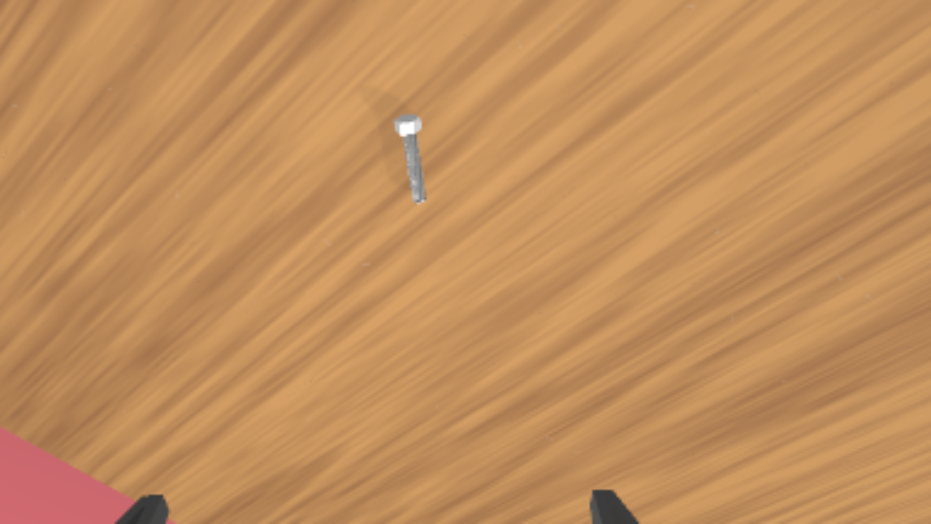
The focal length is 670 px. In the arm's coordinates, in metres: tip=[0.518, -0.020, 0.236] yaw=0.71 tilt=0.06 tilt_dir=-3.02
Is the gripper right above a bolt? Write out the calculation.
Bolt: at (408, 132)
Going straight down, the gripper lands at: (437, 95)
Error right in the picture ≈ -0.011 m
Error up in the picture ≈ -0.011 m
Picture right, in the arm's axes = (cos(yaw), sin(yaw)) = (cos(0.71), sin(0.71)) = (0.758, 0.652)
Picture up, in the arm's axes = (-sin(yaw), cos(yaw)) = (-0.652, 0.758)
Move = error right * picture right + error up * picture up = -0.011 * (0.758, 0.652) + (-0.011) * (-0.652, 0.758) = (-0.001, -0.016) m
Target = tip + move = (0.518, -0.020) + (-0.001, -0.016) = (0.517, -0.036) m
Length of the move = sqrt((-0.001)^2 + (-0.016)^2) = 0.016 m
Lined up (within 0.02 m)? 0.016 < 0.02, so yes
